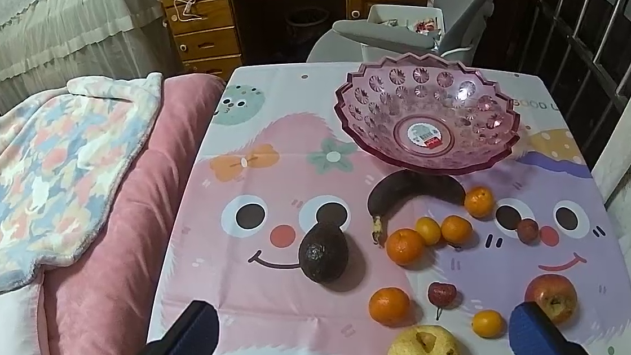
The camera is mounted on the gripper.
Input: If you scanned the image starting at its right edge, which would you reach last, the wrinkled red fruit located at (x=526, y=229) or the avocado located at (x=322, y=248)?
Output: the avocado
Input: Is the list [the apple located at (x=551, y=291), the avocado] already sorted by image x from smallest to largest, with x growing rightward?
Output: no
Input: If a spotlight sweeping sideways lit the apple first and then the blackened banana, which way was it moving, left or right?
Output: left
Input: Is the x-value of the wrinkled red fruit located at (x=526, y=229) larger than that of the blackened banana in the image?
Output: yes
